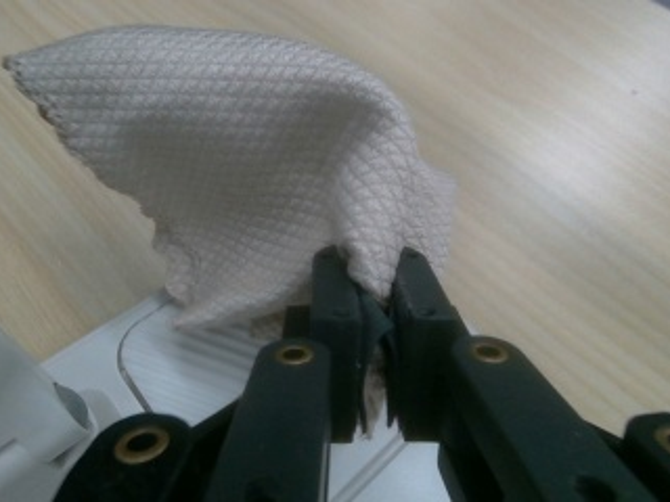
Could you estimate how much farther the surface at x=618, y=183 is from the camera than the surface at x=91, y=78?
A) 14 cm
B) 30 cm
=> A
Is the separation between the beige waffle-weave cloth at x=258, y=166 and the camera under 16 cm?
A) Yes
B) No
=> A
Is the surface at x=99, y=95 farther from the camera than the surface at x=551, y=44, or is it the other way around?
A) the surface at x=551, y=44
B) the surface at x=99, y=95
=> A
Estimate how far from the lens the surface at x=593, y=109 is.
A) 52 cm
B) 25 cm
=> B
